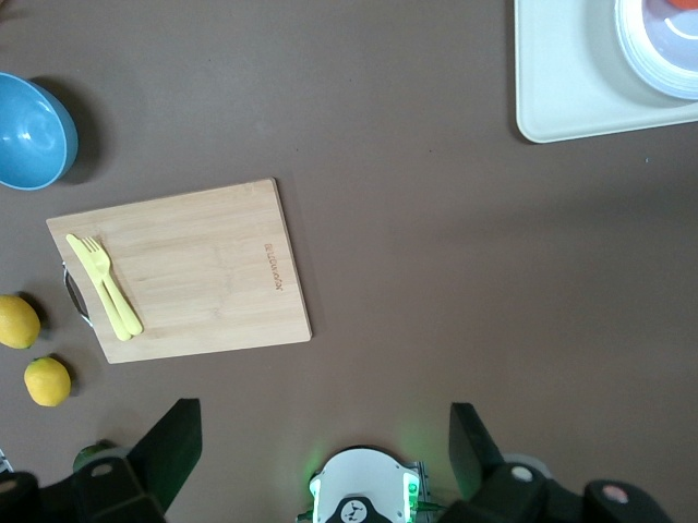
Operator: Straight-line distance, pixel (170, 185) to pixel (521, 432) in millimetres? Leave out the unit.
Robot: 641
Operator: Straight-line distance, pixel (88, 163) to pixel (635, 461) in millimetres? Leave out the unit.
Robot: 929
Operator: Straight-line distance, pixel (469, 270) to pixel (611, 20) in millimetres? Leave out the unit.
Robot: 326
Operator: How far away does pixel (521, 432) sit from the point where this was shot in millimetres? Leave out the unit.
Robot: 666
